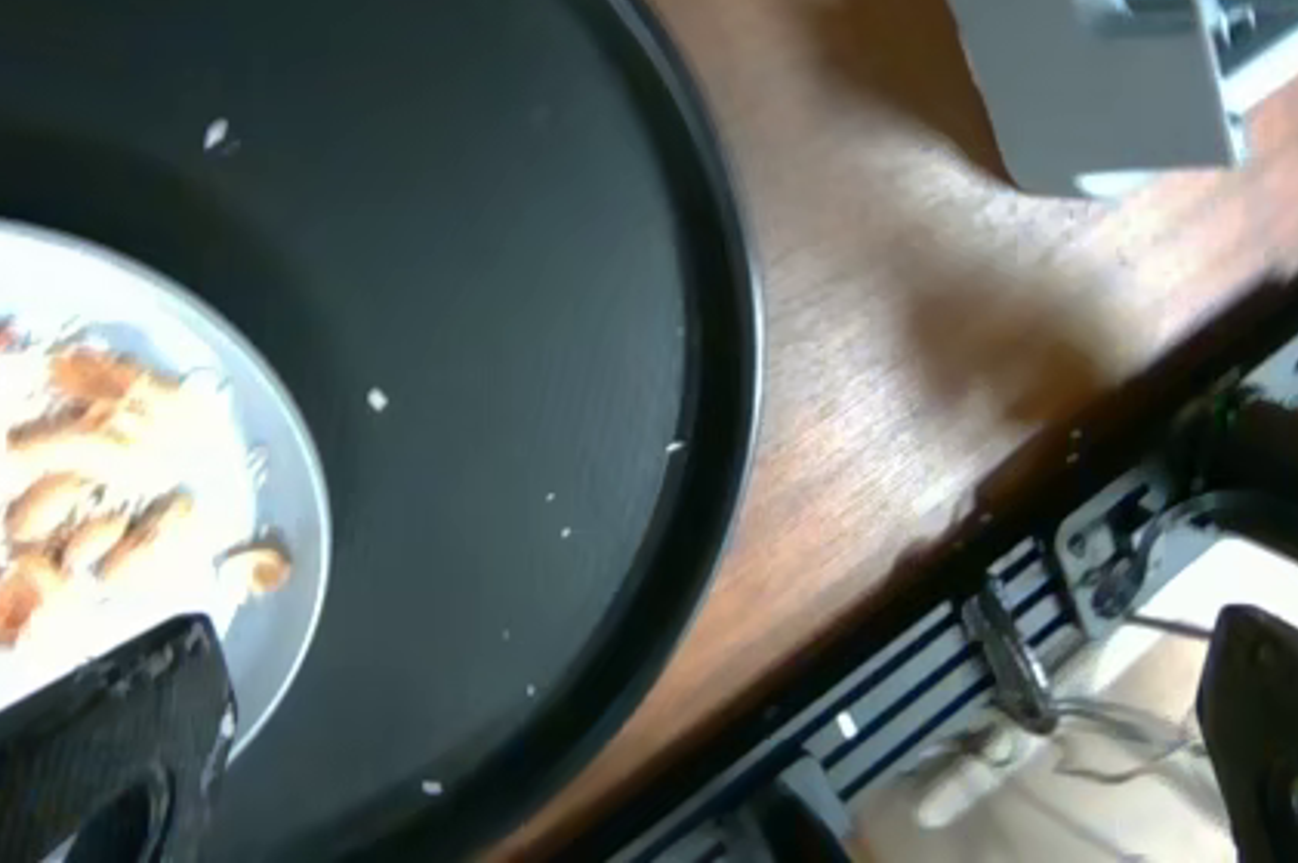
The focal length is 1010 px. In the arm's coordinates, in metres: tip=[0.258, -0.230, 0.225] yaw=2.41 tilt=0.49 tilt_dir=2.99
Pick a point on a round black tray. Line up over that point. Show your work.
Round black tray: pixel (161, 10)
Where the gripper would land: (406, 279)
Gap right in the image ≈ -0.060 m
Gap up in the image ≈ 0.075 m
Image right, in the arm's axes = (cos(yaw), sin(yaw)) = (cos(2.41), sin(2.41)) = (-0.744, 0.668)
Image up, in the arm's axes = (-sin(yaw), cos(yaw)) = (-0.668, -0.744)
Move = gap right × image right + gap up × image up = -0.060 × (-0.744, 0.668) + 0.075 × (-0.668, -0.744) = (-0.005, -0.096) m
Target = tip + move = (0.258, -0.230) + (-0.005, -0.096) = (0.253, -0.326) m
Length of the move = √((-0.005)² + (-0.096)²) = 0.096 m
Already lined up (within 0.02 m)? 0.096 ≥ 0.02, so no
